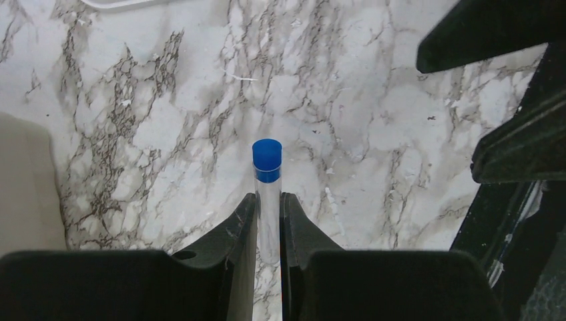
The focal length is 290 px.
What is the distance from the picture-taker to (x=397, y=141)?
325 millimetres

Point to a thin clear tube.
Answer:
(267, 182)

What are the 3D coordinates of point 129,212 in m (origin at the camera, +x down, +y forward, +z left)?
(0.050, 0.300, 0.163)

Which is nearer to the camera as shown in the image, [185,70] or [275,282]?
[185,70]

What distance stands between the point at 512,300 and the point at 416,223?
0.541 feet

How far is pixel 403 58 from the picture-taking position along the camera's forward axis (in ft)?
1.040

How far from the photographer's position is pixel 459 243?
0.345 m

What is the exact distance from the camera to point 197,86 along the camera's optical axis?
0.296 m

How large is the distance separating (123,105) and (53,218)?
0.410 ft

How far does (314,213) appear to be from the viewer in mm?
322

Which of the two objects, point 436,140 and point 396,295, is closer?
point 396,295

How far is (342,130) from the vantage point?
31.7cm

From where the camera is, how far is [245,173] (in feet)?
1.016

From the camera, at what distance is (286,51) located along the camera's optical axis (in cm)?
30.3

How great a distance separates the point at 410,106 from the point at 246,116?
18.2 centimetres

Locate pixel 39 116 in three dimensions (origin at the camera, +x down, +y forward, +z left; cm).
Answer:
(-4.7, 28.3, 24.4)

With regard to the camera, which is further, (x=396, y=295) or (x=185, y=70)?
(x=185, y=70)

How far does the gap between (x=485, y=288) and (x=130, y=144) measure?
12.61 inches
